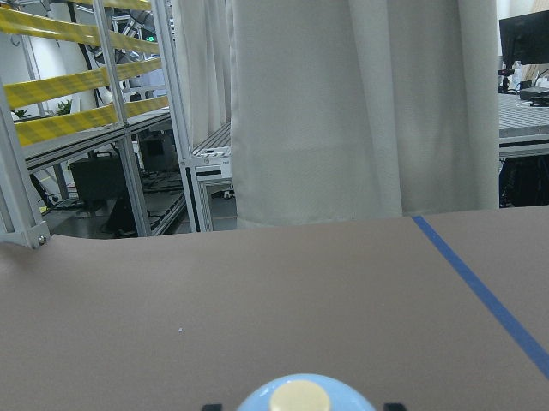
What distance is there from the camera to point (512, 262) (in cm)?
29.5

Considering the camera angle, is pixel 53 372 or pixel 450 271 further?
pixel 450 271

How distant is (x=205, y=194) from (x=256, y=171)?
6.06 inches

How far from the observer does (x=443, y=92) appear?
91.0cm

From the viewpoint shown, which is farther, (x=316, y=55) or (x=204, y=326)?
(x=316, y=55)

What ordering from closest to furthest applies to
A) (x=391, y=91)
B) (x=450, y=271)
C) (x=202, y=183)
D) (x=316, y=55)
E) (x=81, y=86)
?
(x=450, y=271) → (x=391, y=91) → (x=316, y=55) → (x=202, y=183) → (x=81, y=86)

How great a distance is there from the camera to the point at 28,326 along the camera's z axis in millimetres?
280

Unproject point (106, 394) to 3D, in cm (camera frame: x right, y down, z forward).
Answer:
(-8.9, 9.9, 21.0)

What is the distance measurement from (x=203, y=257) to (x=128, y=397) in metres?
0.16

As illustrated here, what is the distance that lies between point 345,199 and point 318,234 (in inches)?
25.04

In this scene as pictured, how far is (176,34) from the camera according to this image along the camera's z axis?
1.07 m

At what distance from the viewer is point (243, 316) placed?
0.872 ft

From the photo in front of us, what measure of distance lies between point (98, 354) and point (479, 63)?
0.85 metres

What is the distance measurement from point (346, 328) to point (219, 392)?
0.277 ft

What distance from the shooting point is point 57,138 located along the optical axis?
1.60 metres

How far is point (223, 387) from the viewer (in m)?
0.21

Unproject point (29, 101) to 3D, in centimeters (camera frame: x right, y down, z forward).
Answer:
(-88.4, -38.2, 143.2)

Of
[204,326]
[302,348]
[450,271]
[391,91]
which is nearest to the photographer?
[302,348]

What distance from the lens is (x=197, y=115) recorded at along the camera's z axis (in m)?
1.21

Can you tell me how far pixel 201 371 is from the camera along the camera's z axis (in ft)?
0.72

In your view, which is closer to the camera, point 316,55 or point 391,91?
point 391,91

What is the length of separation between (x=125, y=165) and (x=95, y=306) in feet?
6.71

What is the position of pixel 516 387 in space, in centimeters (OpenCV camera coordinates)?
(11.3, 8.4, 18.5)
